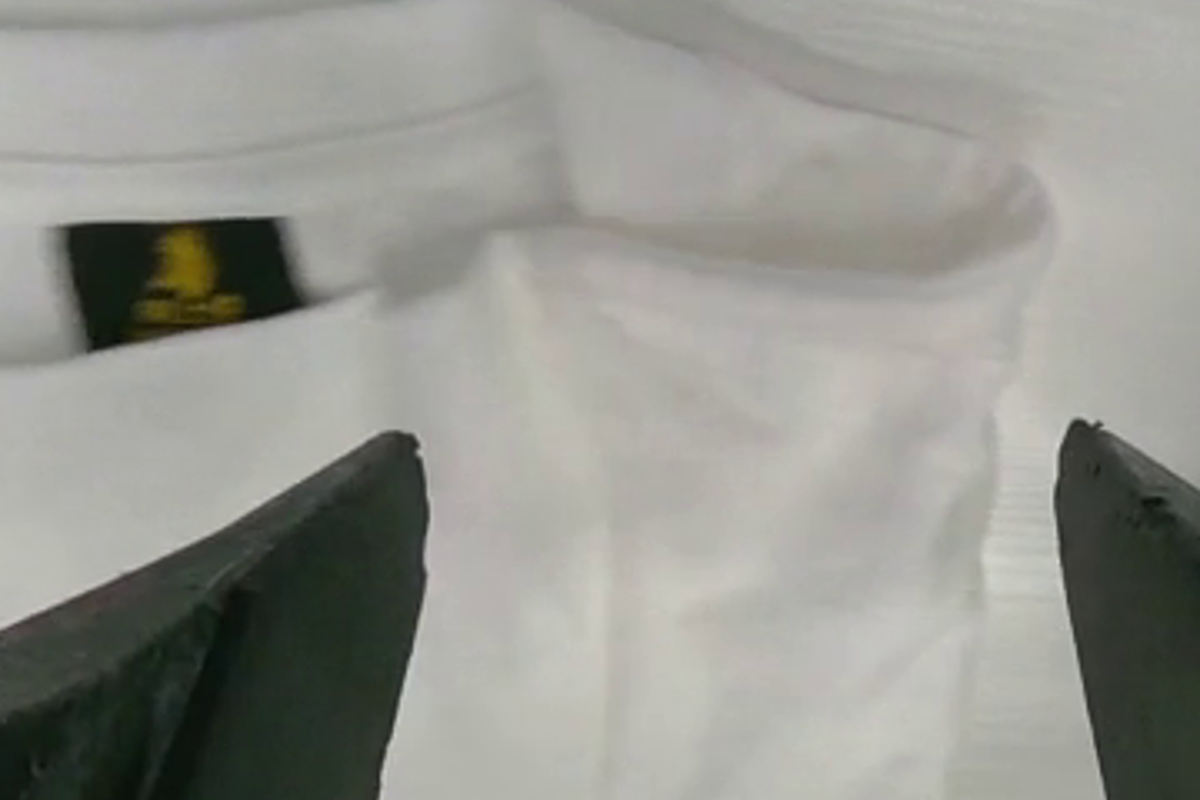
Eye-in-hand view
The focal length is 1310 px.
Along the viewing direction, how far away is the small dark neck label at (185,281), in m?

0.221

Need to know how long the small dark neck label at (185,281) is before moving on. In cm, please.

3.7

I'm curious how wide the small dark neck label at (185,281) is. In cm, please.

1.9

